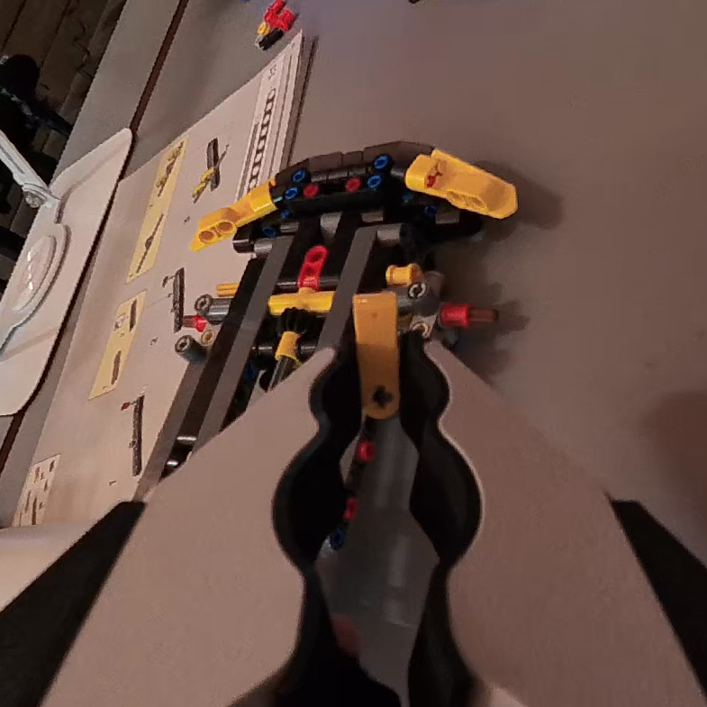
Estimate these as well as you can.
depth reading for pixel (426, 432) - 11.0 cm
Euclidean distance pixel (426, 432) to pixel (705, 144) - 12.6 cm
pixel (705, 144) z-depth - 18.6 cm
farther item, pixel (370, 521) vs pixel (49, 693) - pixel (370, 521)
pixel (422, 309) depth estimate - 20.6 cm
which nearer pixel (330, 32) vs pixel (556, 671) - pixel (556, 671)
